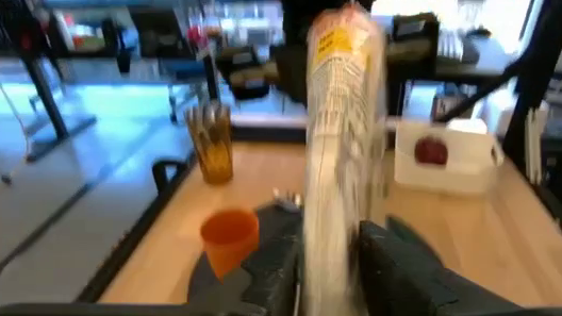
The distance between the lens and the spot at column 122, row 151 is 107.3 inches.
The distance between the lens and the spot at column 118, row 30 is 96.7 inches.
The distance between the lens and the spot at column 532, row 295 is 17.9 inches.
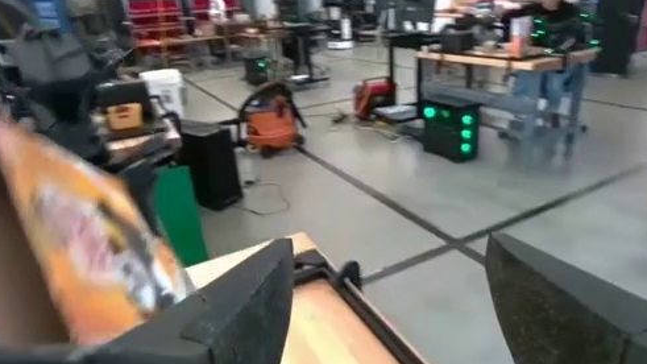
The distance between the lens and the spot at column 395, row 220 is 116.2 inches.
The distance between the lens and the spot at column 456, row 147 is 153.6 inches.
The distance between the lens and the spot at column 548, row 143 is 145.4 inches.
